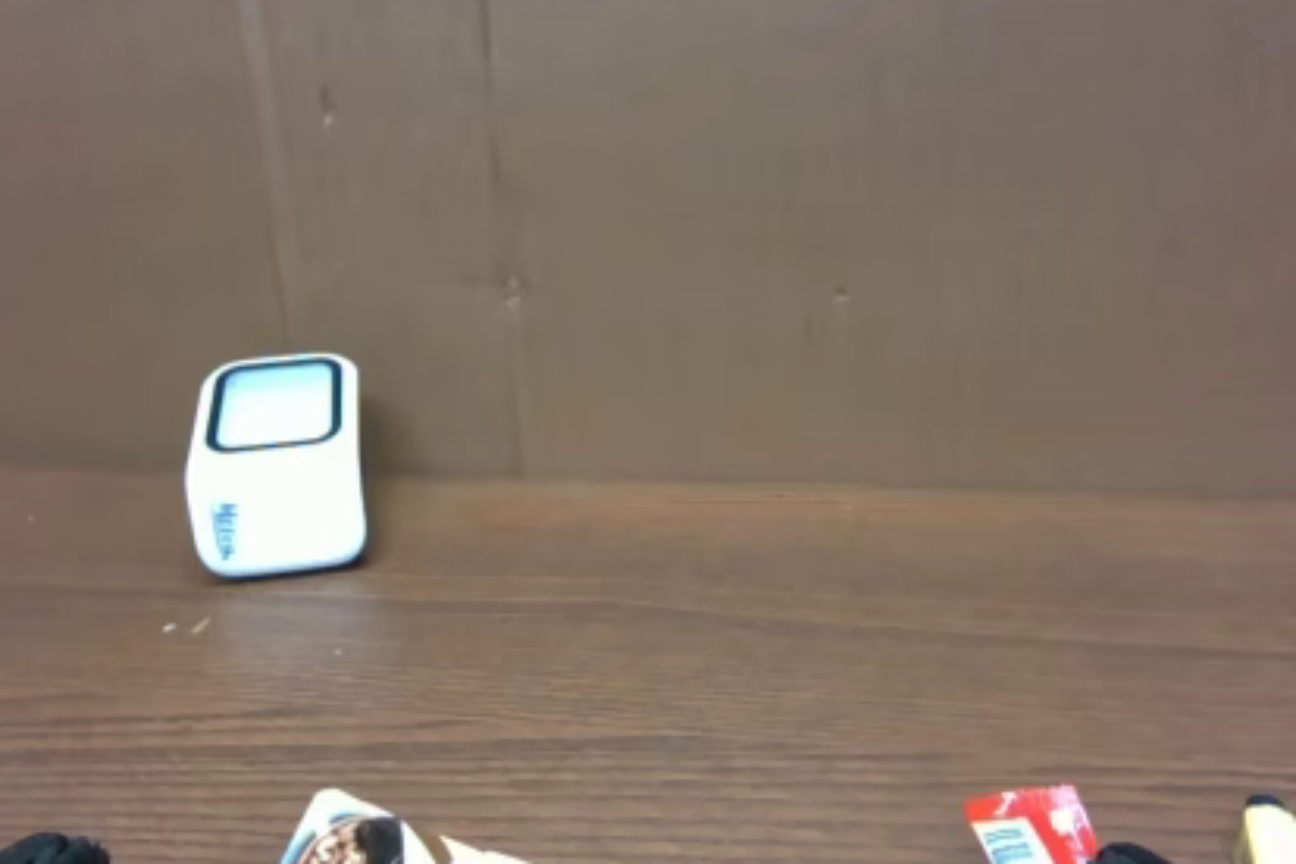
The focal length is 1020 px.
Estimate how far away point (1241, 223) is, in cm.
51.1
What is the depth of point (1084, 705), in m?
0.407
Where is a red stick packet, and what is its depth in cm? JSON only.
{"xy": [1028, 821], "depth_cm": 29.7}
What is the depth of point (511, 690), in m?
0.439
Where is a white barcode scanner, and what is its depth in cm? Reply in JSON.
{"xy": [270, 471], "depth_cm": 52.4}
